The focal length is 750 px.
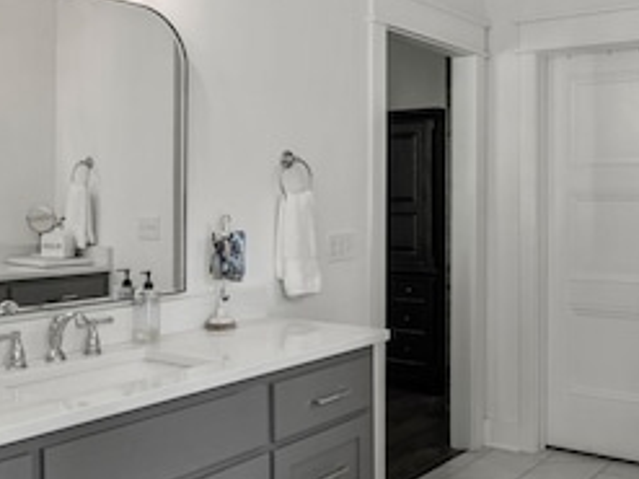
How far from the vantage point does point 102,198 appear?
2.29 metres

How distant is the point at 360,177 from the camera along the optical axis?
3.13 metres

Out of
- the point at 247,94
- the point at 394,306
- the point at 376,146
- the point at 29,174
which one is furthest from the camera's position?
the point at 394,306

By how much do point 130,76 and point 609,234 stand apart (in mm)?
2366

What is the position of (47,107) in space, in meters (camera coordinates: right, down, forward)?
(-0.70, -0.36, 2.19)

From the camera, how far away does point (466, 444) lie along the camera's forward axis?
12.7 feet

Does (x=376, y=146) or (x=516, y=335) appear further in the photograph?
(x=516, y=335)

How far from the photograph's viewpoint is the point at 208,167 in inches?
100

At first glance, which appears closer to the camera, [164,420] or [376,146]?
[164,420]

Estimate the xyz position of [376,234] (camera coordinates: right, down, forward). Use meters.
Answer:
(0.26, -0.02, 3.22)

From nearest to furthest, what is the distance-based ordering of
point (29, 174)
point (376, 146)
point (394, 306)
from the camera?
point (29, 174)
point (376, 146)
point (394, 306)

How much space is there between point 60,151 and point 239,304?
76 centimetres

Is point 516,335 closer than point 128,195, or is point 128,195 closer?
point 128,195

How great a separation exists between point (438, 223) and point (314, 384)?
2724 mm

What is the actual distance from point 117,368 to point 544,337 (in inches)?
93.2

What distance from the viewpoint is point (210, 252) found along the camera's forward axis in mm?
2548

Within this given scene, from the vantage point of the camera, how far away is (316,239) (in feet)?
9.43

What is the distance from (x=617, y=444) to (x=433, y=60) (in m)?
2.60

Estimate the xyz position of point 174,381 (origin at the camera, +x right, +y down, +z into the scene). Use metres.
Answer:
(-0.31, 0.32, 1.82)

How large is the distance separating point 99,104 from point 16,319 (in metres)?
0.62

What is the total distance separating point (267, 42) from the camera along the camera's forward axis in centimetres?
271

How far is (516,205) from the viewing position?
3.76m

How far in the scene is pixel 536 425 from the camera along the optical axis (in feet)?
12.4
